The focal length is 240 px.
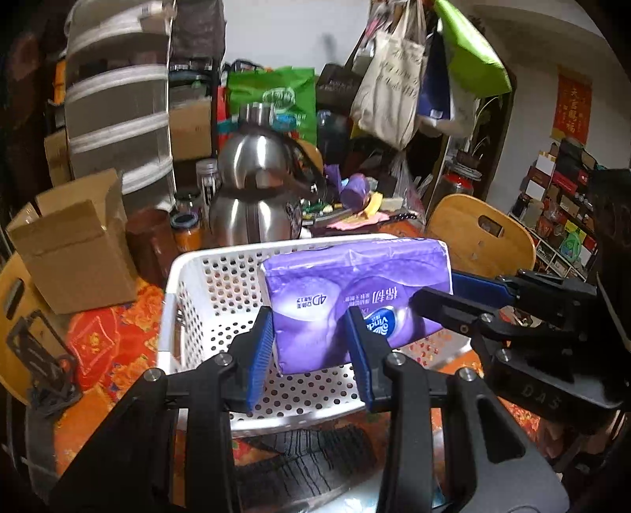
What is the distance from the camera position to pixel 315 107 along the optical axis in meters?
0.968

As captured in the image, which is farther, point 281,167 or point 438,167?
point 438,167

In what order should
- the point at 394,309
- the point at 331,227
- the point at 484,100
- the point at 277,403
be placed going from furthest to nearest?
the point at 484,100
the point at 331,227
the point at 277,403
the point at 394,309

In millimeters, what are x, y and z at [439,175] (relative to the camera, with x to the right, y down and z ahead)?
(1311, -759, 2095)

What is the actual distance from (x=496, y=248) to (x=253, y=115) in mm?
784

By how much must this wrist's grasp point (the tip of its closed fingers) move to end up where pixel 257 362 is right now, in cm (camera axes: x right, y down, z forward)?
(-1.9, 0.7, -4.7)

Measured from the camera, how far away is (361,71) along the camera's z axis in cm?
70.5

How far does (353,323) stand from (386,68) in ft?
2.723

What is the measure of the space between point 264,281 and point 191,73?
0.860 m

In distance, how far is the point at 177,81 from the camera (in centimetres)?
57.2

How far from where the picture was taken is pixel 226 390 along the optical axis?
6.7cm

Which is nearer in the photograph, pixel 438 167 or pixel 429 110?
pixel 429 110

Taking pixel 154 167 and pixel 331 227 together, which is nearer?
pixel 154 167

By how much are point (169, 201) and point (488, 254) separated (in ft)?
3.034

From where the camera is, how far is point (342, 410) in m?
0.146

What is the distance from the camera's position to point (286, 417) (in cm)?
13.9

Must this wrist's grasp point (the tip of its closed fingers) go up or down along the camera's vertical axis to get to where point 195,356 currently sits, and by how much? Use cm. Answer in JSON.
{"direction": "down", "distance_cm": 8.4}

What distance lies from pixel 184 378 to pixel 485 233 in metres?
0.867

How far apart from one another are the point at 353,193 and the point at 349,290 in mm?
497

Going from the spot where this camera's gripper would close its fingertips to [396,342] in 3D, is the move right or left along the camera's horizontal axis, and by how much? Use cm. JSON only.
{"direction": "right", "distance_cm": 5.5}

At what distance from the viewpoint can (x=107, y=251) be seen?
0.264 meters

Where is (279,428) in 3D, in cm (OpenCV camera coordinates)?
(-2.0, 12.4, 13.6)

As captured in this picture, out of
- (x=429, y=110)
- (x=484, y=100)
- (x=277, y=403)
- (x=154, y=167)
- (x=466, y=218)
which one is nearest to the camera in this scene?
(x=277, y=403)

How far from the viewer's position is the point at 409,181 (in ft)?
2.778

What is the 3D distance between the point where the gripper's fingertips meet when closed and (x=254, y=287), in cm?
21.2

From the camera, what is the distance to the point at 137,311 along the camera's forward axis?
12.83 inches

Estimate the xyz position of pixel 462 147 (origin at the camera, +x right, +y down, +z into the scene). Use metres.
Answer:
(1.552, -1.043, 1.928)
